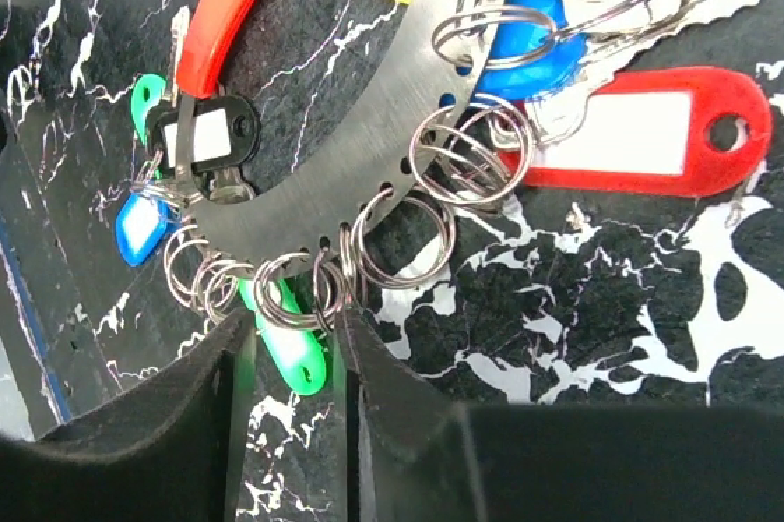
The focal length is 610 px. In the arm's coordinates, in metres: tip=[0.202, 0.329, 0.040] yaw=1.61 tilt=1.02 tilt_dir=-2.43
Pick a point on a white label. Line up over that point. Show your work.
White label: at (632, 137)
Spot straight below the gripper: (357, 303)
Offset right in the image ≈ 0.070 m
Offset up in the image ≈ 0.043 m
Image right, in the arm's axes = (cos(yaw), sin(yaw)) = (cos(1.61), sin(1.61)) = (-0.039, 0.999)
Image up, in the arm's axes = (-sin(yaw), cos(yaw)) = (-0.999, -0.039)
Move = offset right * image right + offset up * image up = 0.070 * (-0.039, 0.999) + 0.043 * (-0.999, -0.039) = (-0.046, 0.068) m
New position = tip + move = (0.202, 0.329) + (-0.046, 0.068) = (0.156, 0.397) m
Distance to move = sqrt((-0.046)^2 + 0.068^2) = 0.082 m
Lined up to begin with (within 0.02 m)? 0.082 >= 0.02, so no
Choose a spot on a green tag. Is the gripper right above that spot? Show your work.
Green tag: at (294, 348)
Spot straight below the gripper: (357, 303)
Offset right in the image ≈ -0.020 m
Offset up in the image ≈ -0.016 m
Image right, in the arm's axes = (cos(yaw), sin(yaw)) = (cos(1.61), sin(1.61)) = (-0.039, 0.999)
Image up, in the arm's axes = (-sin(yaw), cos(yaw)) = (-0.999, -0.039)
Move = offset right * image right + offset up * image up = -0.020 * (-0.039, 0.999) + (-0.016) * (-0.999, -0.039) = (0.017, -0.019) m
New position = tip + move = (0.202, 0.329) + (0.017, -0.019) = (0.219, 0.310) m
Distance to move = sqrt(0.017^2 + (-0.019)^2) = 0.025 m
Lined up (within 0.02 m)? 0.025 >= 0.02, so no
